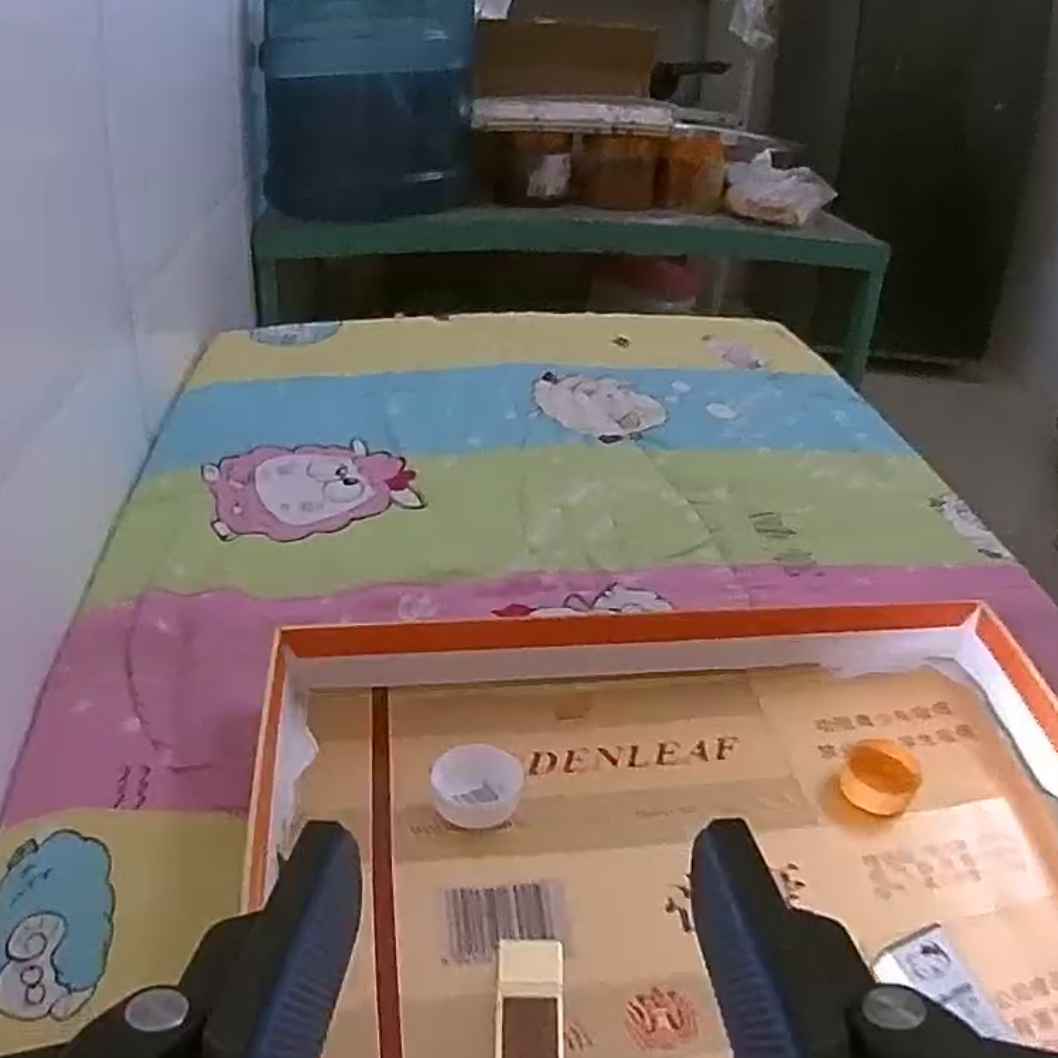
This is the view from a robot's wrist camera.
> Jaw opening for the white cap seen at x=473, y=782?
0.031m
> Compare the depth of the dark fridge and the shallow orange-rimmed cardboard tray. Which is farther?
The dark fridge
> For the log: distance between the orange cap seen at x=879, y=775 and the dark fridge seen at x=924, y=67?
2.050m
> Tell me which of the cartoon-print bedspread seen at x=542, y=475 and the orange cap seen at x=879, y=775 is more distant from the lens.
The cartoon-print bedspread
